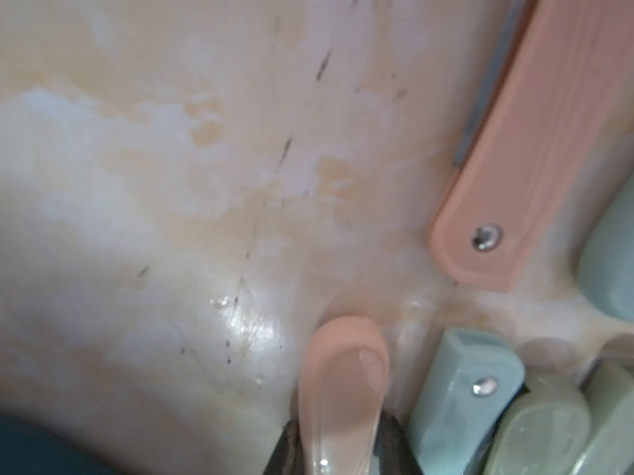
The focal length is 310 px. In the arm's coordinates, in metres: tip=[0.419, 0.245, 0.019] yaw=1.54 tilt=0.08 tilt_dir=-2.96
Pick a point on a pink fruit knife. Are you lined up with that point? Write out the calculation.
Pink fruit knife: at (344, 378)
Going straight down, the gripper lands at: (342, 443)
Offset right in the image ≈ 0.000 m
Offset up in the image ≈ 0.028 m
Image right, in the arm's axes = (cos(yaw), sin(yaw)) = (cos(1.54), sin(1.54)) = (0.031, 1.000)
Image up, in the arm's axes = (-sin(yaw), cos(yaw)) = (-1.000, 0.031)
Move = offset right · image right + offset up · image up = 0.000 · (0.031, 1.000) + 0.028 · (-1.000, 0.031) = (-0.028, 0.001) m
New position = tip + move = (0.419, 0.245) + (-0.028, 0.001) = (0.391, 0.246) m
Length of the move = √((-0.028)² + 0.001²) = 0.028 m
Lined up (within 0.02 m)? 0.028 ≥ 0.02, so no
